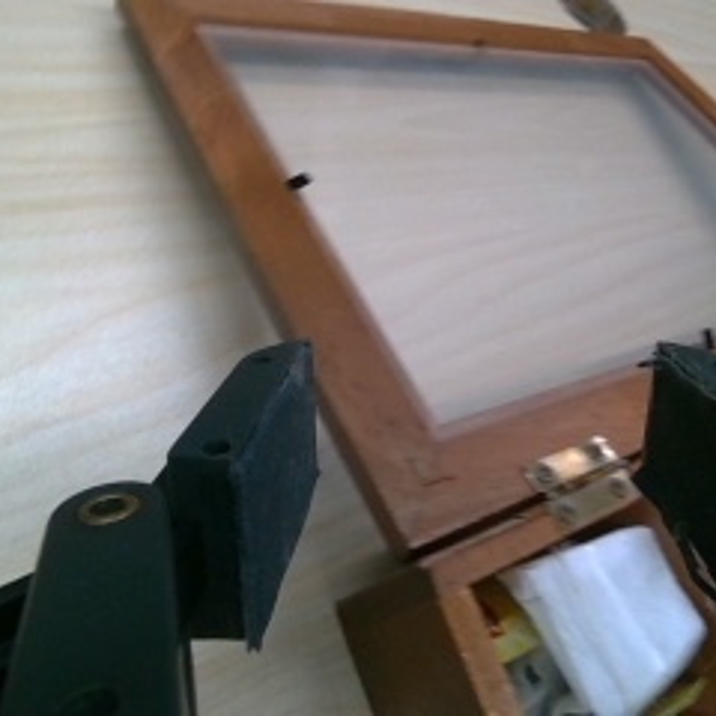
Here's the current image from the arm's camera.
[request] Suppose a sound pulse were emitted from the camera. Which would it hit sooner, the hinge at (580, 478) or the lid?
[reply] the hinge
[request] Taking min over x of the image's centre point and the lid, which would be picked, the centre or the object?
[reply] the centre
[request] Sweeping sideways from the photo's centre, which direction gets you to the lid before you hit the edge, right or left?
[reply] right
